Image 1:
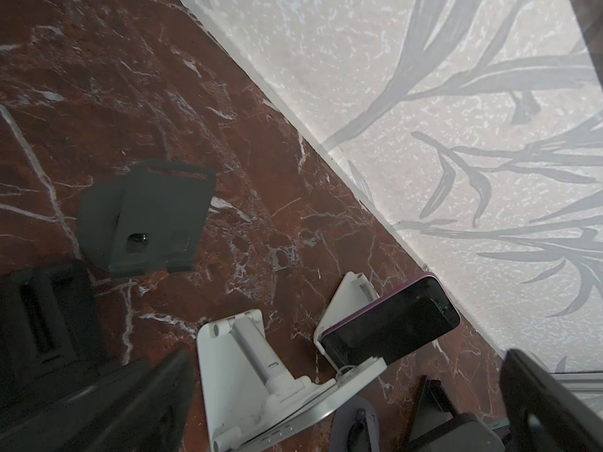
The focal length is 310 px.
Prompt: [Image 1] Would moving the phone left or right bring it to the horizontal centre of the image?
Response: Left

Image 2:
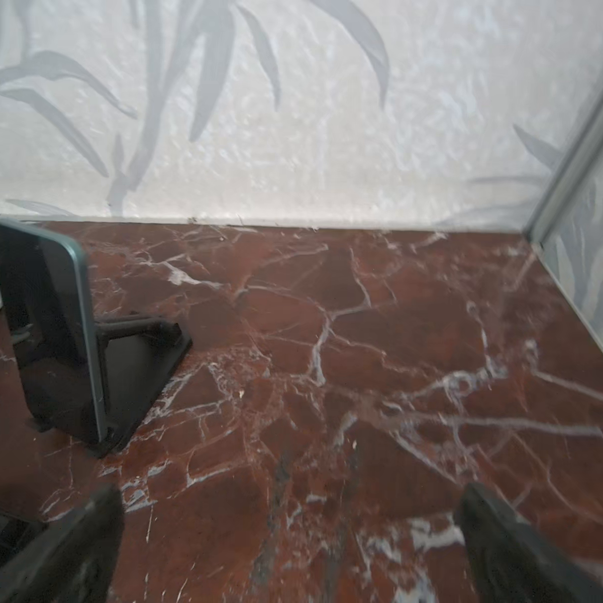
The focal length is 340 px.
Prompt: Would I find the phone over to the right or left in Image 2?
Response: Left

